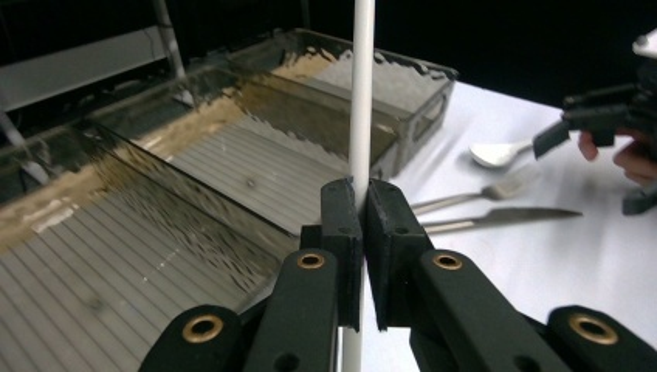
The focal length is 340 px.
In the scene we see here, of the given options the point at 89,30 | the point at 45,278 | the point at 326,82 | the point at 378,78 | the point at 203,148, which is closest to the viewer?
the point at 45,278

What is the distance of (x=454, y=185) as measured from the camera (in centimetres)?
37.5

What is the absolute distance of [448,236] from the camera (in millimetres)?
320

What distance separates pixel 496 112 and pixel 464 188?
0.190 meters

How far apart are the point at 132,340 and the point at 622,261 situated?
0.417 metres

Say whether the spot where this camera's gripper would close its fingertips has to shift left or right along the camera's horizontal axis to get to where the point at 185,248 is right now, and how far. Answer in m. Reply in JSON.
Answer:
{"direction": "left", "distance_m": 0.136}

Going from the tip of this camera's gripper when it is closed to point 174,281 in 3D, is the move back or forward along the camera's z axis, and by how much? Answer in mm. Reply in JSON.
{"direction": "forward", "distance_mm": 161}

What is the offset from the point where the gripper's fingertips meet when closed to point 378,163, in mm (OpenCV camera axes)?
(33, -27, 172)

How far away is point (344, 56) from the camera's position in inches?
19.91

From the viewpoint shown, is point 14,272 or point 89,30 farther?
point 89,30

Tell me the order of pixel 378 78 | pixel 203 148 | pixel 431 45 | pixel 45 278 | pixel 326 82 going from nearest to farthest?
pixel 45 278
pixel 203 148
pixel 378 78
pixel 326 82
pixel 431 45

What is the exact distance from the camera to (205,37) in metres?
2.179

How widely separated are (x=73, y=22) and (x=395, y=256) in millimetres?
1879

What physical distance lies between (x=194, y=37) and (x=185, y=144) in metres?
2.057

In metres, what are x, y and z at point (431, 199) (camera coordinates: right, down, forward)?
(0.109, 0.013, 0.358)

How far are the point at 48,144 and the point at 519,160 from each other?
0.495m

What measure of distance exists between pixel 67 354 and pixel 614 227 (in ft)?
1.596

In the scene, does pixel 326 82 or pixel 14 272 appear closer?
pixel 14 272

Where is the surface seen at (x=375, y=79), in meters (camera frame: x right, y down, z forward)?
(0.069, -0.157, 0.494)

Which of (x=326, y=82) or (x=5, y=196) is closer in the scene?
(x=5, y=196)

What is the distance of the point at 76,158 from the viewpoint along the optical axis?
320 millimetres

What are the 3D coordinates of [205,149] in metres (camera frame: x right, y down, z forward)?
(-0.150, -0.045, 0.408)

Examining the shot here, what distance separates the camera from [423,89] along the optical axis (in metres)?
0.458

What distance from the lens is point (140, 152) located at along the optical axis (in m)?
0.279

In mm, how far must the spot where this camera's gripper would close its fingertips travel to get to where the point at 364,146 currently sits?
23

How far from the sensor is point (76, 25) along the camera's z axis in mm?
1433

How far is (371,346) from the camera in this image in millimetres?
244
